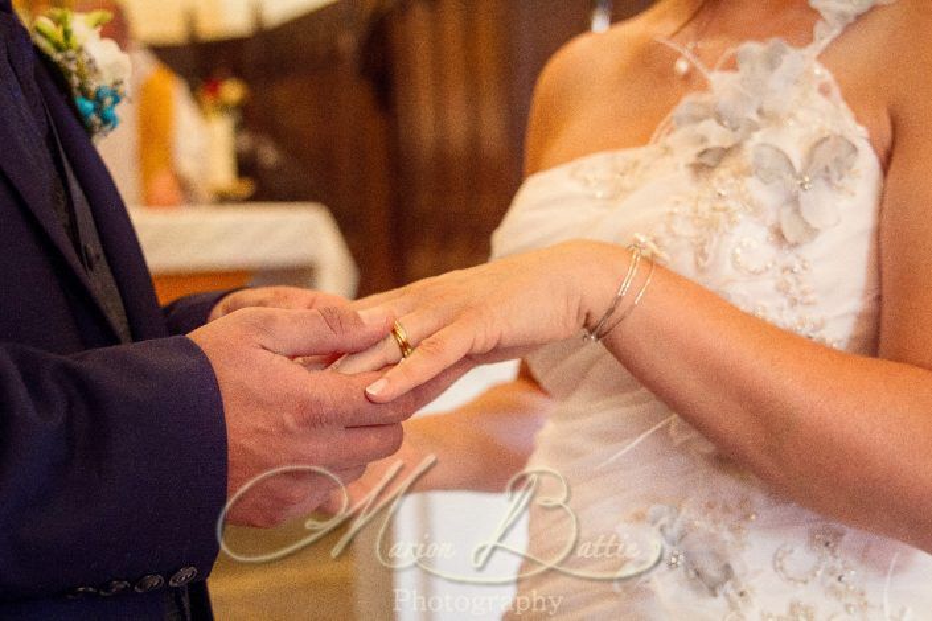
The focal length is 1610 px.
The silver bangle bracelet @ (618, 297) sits 899 millimetres from the camera.
